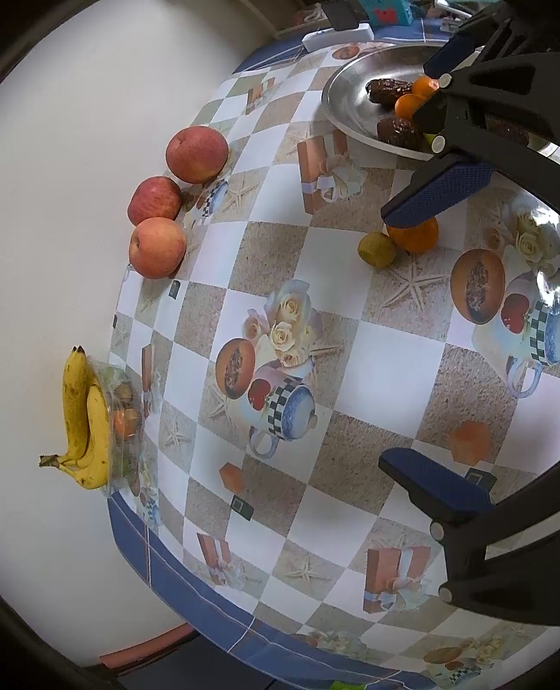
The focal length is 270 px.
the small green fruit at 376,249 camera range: 161 mm
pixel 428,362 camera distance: 158 mm
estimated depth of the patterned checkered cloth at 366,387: 176 mm
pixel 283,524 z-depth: 192 mm
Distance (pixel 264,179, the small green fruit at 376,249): 147 mm
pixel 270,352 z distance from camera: 210 mm
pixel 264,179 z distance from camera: 226 mm
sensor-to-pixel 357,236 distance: 188 mm
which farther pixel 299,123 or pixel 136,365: pixel 136,365
